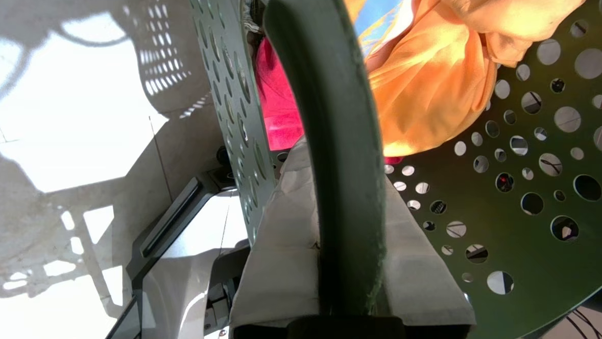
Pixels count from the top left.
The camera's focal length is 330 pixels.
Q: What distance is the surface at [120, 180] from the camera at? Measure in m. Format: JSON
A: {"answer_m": 0.618}
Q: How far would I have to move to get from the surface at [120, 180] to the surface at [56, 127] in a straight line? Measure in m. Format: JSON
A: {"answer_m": 0.134}
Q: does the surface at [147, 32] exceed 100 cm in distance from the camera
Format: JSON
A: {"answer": false}
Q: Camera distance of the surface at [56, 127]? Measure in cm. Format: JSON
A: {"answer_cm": 55.2}
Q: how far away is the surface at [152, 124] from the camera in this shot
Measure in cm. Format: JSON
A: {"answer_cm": 62.5}
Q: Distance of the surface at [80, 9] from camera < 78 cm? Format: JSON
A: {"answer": true}
